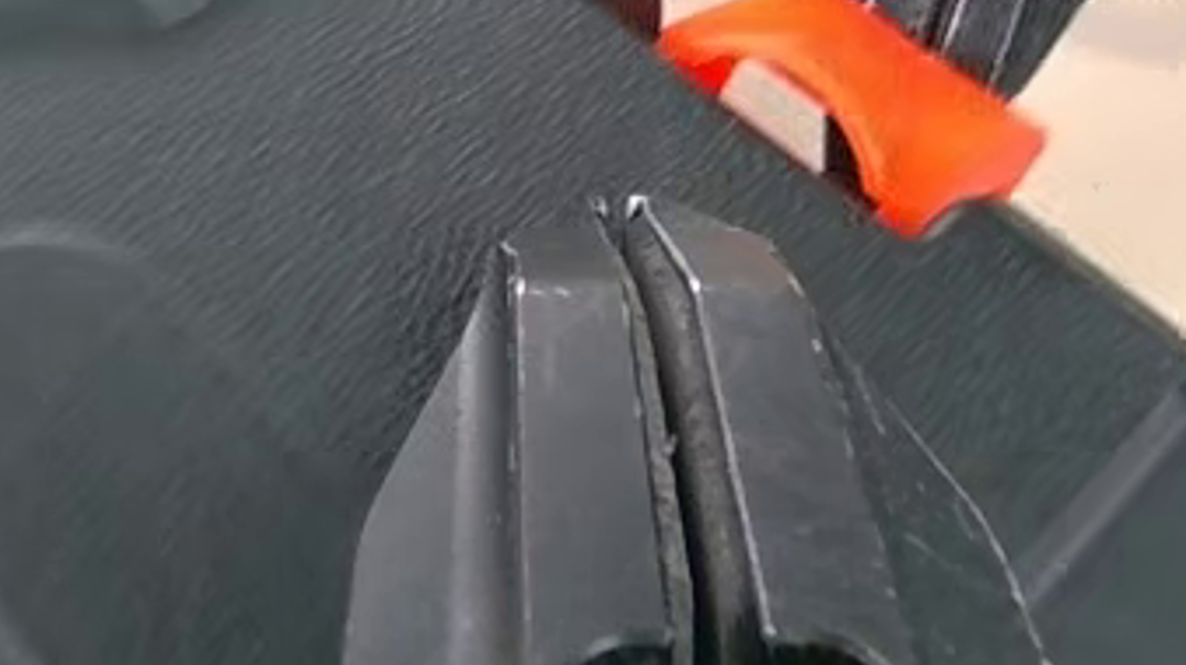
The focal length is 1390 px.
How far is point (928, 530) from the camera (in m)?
0.065
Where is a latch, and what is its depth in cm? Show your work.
Pixel: (830, 75)
Opposite edges: (733, 0), (992, 197)
Size in the image = √((992 - 733)² + (197 - 0)²) = 325 px
Physical size ≈ 3.1 cm
Distance from the camera = focal length · physical size / size in the image = 1390 · 3.1 / 325 = 13.3 cm
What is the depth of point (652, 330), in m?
0.075
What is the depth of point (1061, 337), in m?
0.114
